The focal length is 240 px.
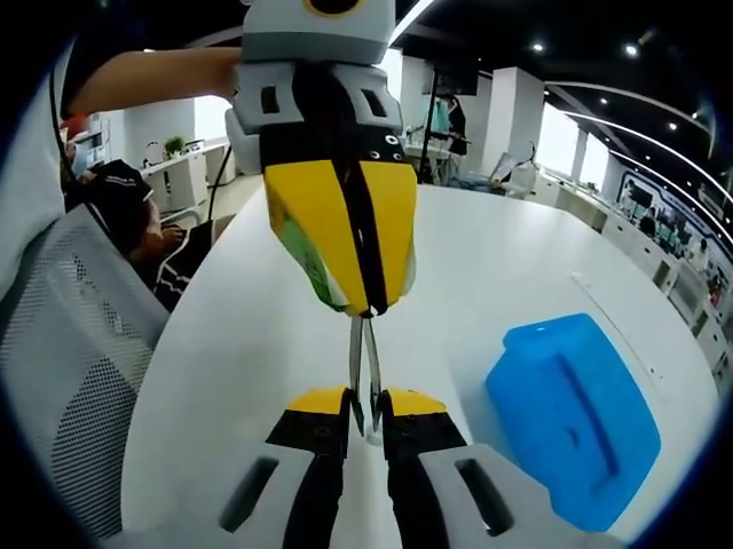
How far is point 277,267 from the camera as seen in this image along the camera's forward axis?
0.274m

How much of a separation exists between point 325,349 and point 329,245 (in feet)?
0.468

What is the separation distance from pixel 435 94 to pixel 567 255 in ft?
5.594

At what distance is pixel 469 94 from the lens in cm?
121.0

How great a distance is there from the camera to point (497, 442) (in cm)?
12.4

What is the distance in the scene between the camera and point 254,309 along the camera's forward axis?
0.706 feet

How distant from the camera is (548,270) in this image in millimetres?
320

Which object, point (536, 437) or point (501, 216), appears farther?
point (501, 216)

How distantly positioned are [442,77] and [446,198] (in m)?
1.530

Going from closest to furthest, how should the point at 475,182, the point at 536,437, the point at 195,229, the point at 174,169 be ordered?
the point at 536,437 < the point at 195,229 < the point at 475,182 < the point at 174,169

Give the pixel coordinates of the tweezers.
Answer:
[356,357]

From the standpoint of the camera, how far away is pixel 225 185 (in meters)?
3.238

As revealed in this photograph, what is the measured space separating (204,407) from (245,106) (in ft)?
0.606

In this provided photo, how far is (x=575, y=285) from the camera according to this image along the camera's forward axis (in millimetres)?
292

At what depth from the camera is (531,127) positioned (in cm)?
275.8

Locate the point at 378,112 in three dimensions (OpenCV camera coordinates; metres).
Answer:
(0.004, -0.071, 0.085)

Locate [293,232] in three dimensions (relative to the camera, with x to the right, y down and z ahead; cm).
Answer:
(-2.1, -1.3, 6.5)

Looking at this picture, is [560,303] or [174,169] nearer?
[560,303]
